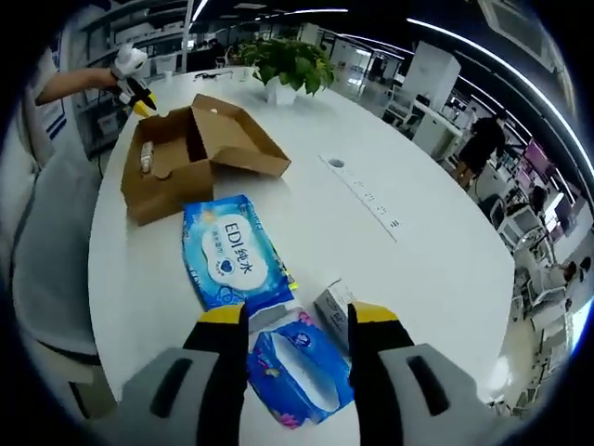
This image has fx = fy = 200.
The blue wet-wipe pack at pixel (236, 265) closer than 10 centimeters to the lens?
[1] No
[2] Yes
1
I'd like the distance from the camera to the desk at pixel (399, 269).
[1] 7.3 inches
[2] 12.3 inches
2
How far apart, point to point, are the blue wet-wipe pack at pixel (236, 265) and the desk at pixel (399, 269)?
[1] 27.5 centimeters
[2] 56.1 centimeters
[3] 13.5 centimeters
1
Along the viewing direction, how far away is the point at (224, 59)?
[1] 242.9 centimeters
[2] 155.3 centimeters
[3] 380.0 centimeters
3
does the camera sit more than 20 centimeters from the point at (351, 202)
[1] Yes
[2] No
1
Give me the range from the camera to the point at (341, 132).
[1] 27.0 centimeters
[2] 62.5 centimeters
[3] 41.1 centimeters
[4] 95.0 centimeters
2
